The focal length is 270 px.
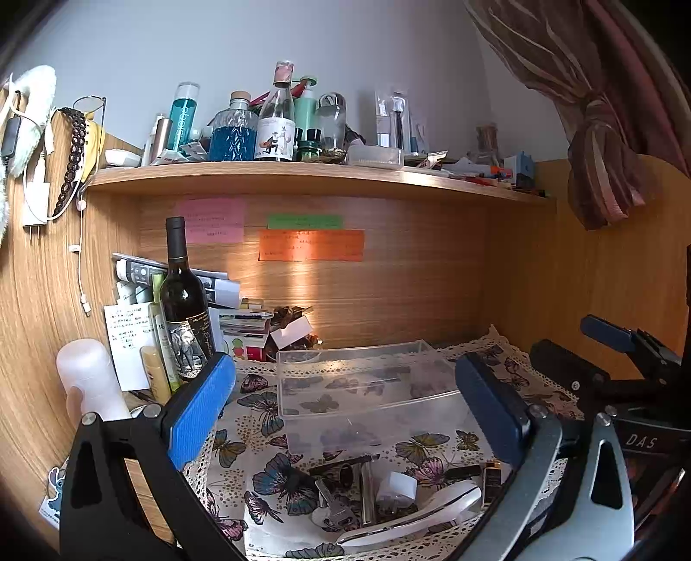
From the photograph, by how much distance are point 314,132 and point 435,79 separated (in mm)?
421

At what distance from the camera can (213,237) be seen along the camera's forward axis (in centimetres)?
46.0

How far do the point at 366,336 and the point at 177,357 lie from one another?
1.278 feet

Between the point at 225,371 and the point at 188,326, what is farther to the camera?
the point at 188,326

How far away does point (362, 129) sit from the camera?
1.638 feet

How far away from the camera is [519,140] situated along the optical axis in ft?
1.57

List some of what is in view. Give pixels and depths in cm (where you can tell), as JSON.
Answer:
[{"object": "cluttered shelf", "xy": [302, 175], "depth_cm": 28.1}, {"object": "black-and-gold tube", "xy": [492, 479], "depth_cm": 21.3}, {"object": "butterfly-print cloth", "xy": [259, 475], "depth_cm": 23.1}, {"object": "white curved handle", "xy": [416, 517]}, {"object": "dark wine bottle", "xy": [184, 307], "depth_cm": 29.5}, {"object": "clear plastic bin", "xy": [367, 389]}]

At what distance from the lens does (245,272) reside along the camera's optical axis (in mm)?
491

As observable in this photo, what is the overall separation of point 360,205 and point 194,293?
0.35 metres

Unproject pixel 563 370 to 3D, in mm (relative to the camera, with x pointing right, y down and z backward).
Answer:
(109, 46, -94)

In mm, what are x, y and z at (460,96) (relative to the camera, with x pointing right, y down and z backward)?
(296, -478, -524)

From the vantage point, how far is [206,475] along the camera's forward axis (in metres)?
0.21

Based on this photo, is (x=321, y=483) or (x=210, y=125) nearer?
(x=321, y=483)

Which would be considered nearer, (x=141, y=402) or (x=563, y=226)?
(x=141, y=402)

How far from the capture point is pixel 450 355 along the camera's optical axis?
53.3 centimetres

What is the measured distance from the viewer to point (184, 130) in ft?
1.02

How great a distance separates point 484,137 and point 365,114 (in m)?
0.27

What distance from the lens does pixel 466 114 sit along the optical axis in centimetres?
53.9
